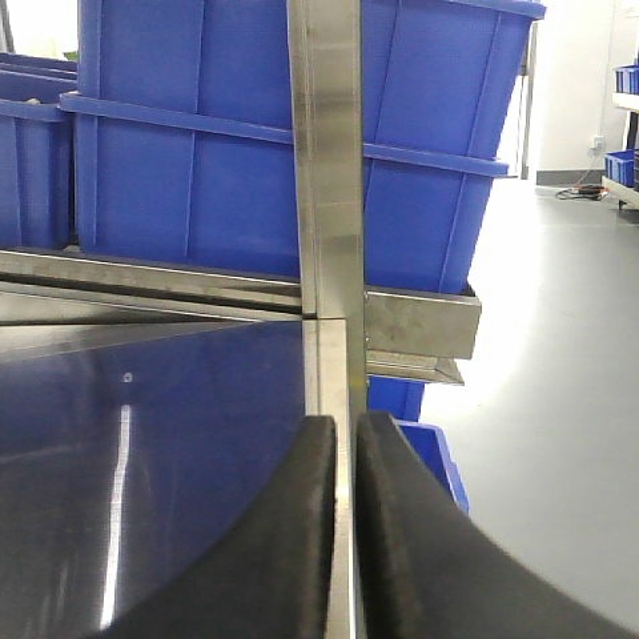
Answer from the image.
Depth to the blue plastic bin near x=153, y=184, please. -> 720 mm.
